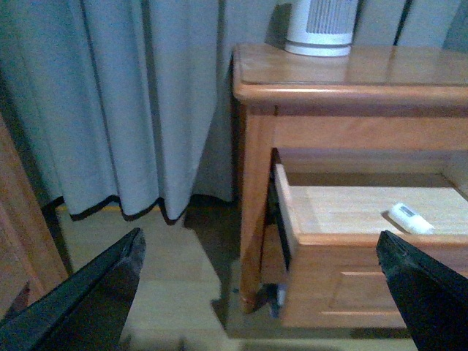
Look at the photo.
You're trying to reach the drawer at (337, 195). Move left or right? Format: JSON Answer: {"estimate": "right"}
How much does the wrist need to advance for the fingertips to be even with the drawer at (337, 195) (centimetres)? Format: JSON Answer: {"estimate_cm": 30.2}
